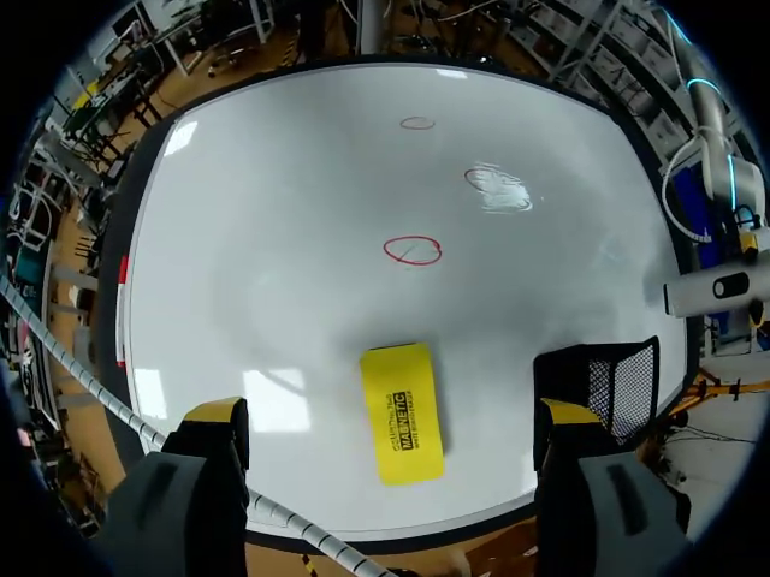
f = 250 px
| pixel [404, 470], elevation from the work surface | 0.026 m |
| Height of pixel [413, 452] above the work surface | 0.026 m |
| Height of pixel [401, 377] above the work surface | 0.025 m |
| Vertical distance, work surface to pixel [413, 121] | 0.000 m |
